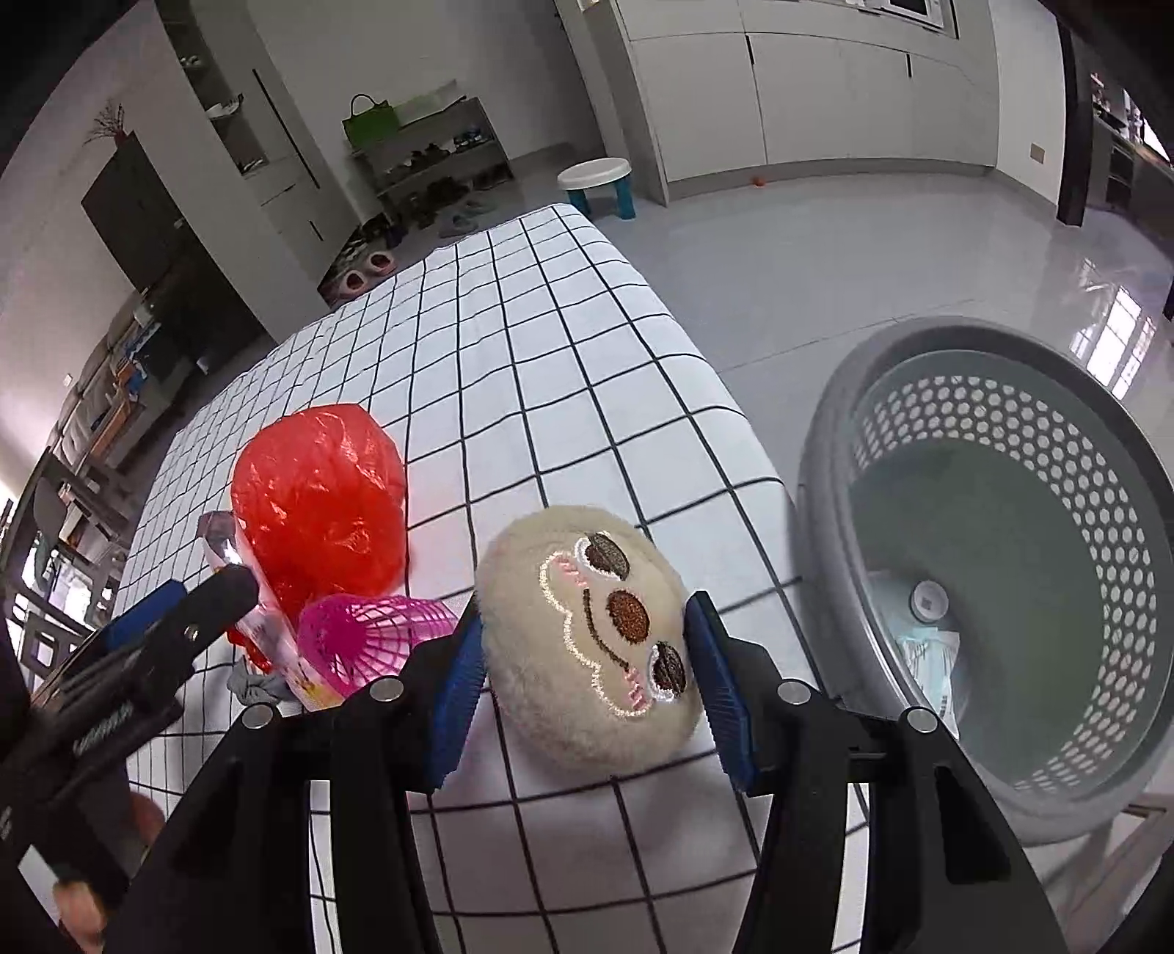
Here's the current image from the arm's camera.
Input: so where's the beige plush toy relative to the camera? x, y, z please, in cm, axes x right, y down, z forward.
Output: (-0.2, 2.3, 9.8)
